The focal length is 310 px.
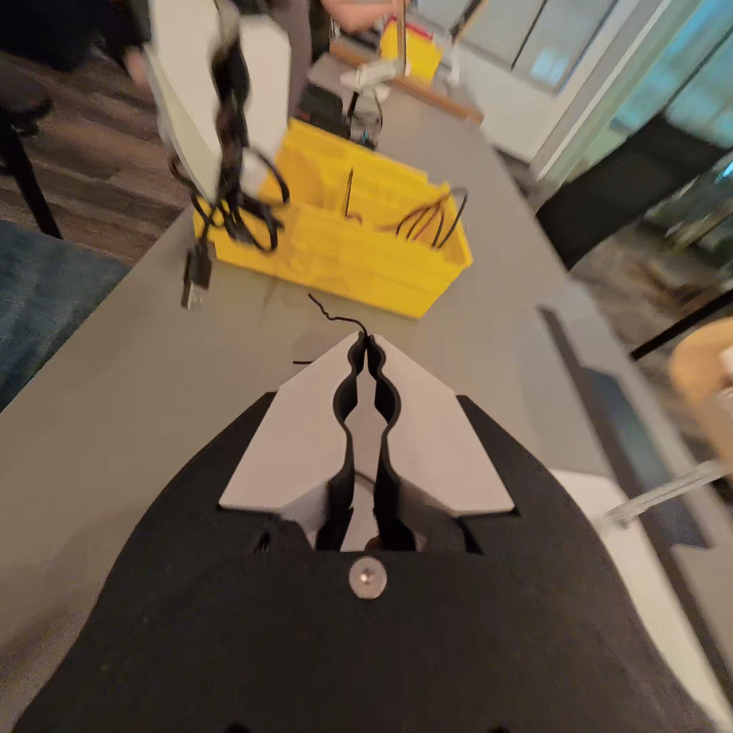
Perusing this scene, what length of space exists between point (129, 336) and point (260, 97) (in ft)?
0.723

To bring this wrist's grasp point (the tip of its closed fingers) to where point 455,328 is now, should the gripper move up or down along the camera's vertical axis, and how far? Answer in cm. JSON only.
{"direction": "up", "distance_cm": 4.1}

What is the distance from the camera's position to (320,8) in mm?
1438

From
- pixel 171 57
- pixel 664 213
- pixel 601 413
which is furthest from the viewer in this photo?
pixel 664 213

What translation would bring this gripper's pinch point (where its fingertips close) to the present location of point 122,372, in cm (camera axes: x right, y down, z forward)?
(-19.9, 2.0, 9.8)

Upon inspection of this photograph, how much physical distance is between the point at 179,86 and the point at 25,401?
0.757 ft

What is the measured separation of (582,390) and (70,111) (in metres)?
2.600

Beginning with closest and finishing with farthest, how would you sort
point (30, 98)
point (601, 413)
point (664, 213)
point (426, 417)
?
point (426, 417) < point (30, 98) < point (601, 413) < point (664, 213)

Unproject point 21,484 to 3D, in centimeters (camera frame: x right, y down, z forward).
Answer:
(-21.4, 7.3, 19.1)

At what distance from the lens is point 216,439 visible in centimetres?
7.9

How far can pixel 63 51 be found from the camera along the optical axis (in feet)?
0.740

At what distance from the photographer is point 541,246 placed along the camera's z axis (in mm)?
770

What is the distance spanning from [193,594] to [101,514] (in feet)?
0.699

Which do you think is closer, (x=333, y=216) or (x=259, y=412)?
(x=259, y=412)

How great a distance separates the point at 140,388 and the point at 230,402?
0.224ft

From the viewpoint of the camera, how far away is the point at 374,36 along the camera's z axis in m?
1.674

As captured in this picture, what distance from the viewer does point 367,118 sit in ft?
3.020

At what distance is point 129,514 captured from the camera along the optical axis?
200 mm

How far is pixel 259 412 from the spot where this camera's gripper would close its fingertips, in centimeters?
7.7

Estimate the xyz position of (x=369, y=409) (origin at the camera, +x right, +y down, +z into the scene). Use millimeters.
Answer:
(3, 43, 312)

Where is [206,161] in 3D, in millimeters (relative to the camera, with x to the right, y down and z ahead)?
(-77, -99, 149)

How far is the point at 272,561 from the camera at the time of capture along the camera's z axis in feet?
0.168

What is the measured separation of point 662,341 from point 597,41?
4.418 metres

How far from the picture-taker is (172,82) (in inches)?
5.27

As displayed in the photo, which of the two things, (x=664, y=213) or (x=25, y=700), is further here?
(x=664, y=213)

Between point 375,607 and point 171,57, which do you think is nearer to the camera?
point 375,607

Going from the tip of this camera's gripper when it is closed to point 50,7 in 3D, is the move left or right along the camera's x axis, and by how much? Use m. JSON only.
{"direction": "left", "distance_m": 0.202}
